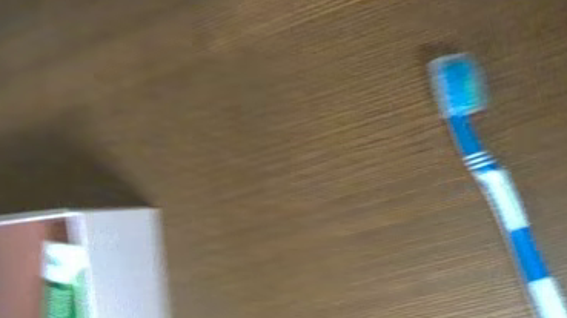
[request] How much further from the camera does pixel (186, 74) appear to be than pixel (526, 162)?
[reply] 45 millimetres.
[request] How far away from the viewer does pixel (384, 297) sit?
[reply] 308 millimetres.
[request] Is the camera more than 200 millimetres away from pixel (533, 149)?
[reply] Yep.
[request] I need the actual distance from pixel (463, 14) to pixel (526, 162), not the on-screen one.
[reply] 99 millimetres.
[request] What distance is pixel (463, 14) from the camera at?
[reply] 312 millimetres.
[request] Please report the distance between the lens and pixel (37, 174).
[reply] 360 millimetres.
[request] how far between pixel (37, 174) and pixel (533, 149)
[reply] 335 millimetres.
